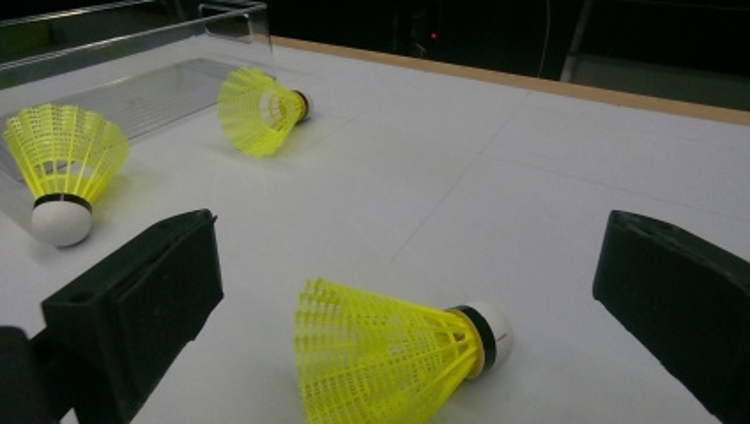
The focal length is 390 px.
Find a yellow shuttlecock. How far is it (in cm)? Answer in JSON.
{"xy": [66, 145], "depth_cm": 22.4}
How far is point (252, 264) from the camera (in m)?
0.206
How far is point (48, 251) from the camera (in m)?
0.216
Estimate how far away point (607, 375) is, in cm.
15.5
